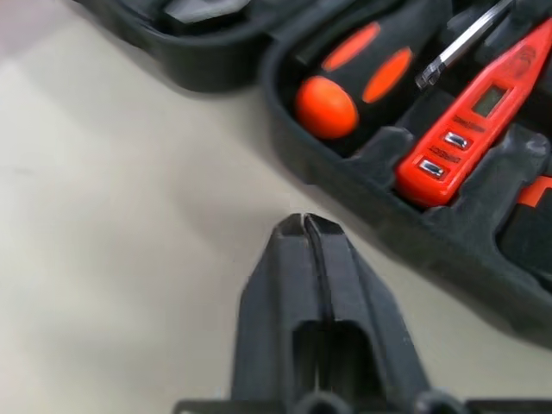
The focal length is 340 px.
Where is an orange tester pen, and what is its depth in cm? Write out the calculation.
Pixel: (471, 122)
Endpoints: (460, 94), (503, 130)
Size in pixels = sqrt((503 - 460)**2 + (130 - 94)**2) = 56 px
True size ~ 1.8 cm
Depth = focal length * true size / size in pixels = 340 * 1.8 / 56 = 10.9 cm
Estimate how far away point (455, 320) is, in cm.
10.2
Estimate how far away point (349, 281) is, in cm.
6.4
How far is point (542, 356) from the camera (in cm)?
9.6
